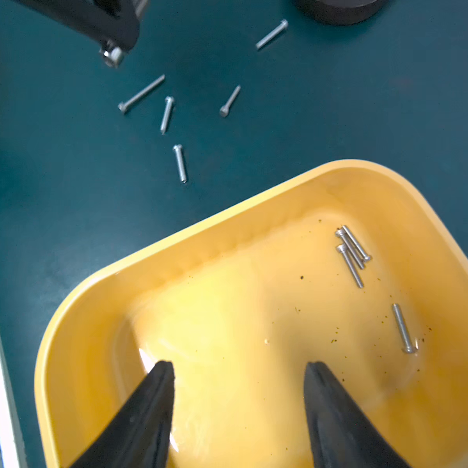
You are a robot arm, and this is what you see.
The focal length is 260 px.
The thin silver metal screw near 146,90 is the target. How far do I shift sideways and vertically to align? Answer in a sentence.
0.088 metres left and 0.089 metres up should do it.
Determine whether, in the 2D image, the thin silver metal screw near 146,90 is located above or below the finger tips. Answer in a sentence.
In the 2D image, the thin silver metal screw near 146,90 is above the finger tips.
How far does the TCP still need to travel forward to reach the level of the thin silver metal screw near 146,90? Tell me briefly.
Around 0.246 metres to go.
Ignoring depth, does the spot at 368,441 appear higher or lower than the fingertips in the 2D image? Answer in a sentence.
In the 2D image, the spot at 368,441 appears lower than the fingertips.
